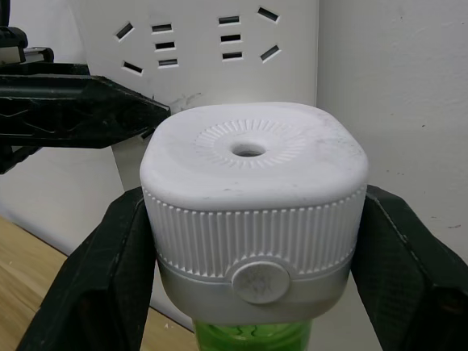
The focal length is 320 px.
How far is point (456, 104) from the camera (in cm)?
12.4
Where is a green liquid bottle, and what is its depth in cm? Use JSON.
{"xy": [265, 336], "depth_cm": 8.6}
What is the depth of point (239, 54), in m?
0.118
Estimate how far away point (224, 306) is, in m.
0.074
